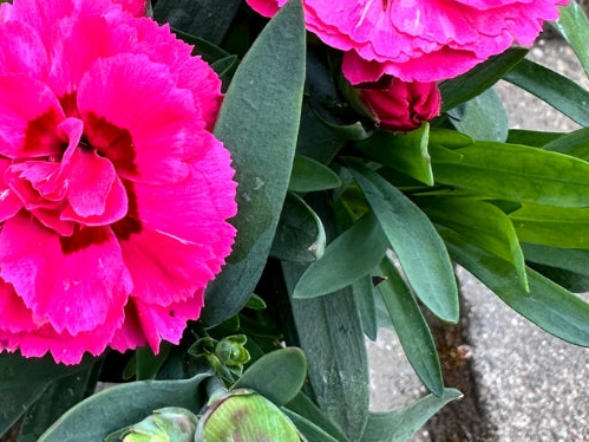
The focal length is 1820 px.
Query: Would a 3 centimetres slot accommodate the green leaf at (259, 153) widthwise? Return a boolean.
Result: True
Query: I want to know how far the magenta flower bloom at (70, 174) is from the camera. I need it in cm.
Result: Around 25.5 centimetres
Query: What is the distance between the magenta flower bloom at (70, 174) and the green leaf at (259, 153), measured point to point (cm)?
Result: Around 3.8 centimetres
